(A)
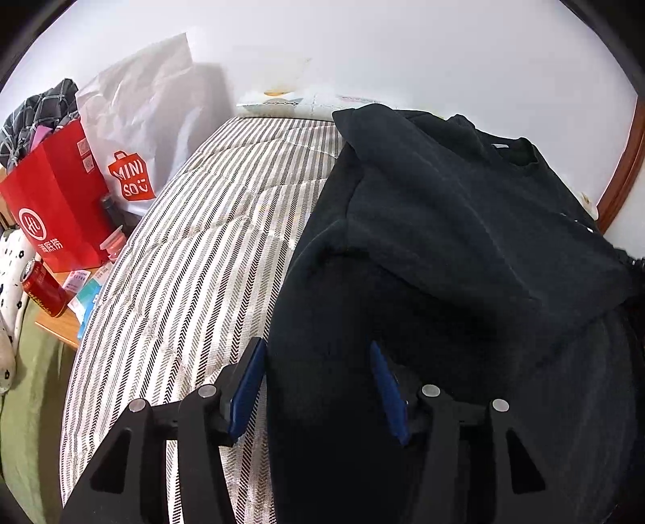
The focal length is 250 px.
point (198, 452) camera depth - 47 mm
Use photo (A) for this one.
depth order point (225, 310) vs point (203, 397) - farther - point (225, 310)
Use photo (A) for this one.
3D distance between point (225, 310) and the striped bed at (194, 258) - 46 mm
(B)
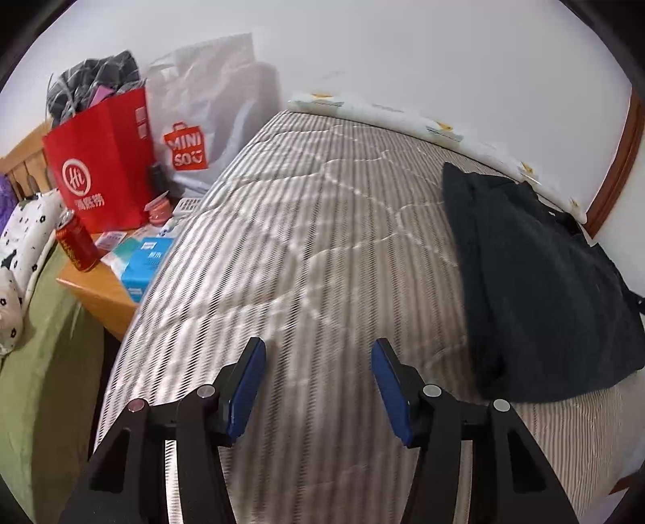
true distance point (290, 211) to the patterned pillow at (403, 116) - 332 mm
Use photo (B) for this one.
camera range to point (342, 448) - 90 mm
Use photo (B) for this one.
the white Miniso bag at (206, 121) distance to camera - 308 mm
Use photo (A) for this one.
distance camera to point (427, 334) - 119 mm
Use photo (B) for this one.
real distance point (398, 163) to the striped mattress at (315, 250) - 198 mm
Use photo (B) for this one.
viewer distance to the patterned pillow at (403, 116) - 353 mm
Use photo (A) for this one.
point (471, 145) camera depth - 235 mm
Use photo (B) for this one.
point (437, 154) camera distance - 339 mm
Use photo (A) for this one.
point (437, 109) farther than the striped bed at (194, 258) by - 151 mm
